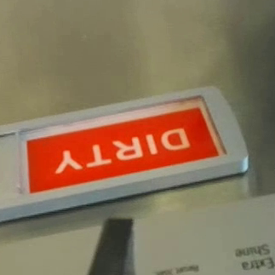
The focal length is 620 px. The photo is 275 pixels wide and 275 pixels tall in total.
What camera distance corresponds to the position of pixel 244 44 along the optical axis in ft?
1.009

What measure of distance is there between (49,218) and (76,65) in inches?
3.99

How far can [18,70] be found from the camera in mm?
314

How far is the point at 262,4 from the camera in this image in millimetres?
336

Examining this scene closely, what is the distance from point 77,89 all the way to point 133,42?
4.5cm

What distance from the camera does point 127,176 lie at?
0.769 feet

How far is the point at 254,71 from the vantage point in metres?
0.288

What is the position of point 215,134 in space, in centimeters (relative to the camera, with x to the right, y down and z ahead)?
(3.2, -0.1, 24.9)

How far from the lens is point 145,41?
32.0cm

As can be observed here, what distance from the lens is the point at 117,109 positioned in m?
0.268

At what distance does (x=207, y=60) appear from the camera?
300 mm

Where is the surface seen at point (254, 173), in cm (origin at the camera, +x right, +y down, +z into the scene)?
(4.5, 1.4, 23.7)

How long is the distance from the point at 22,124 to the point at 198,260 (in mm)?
107

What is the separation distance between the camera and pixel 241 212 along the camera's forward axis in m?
0.210

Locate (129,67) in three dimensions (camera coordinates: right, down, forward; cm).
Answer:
(-0.3, -3.3, 30.3)
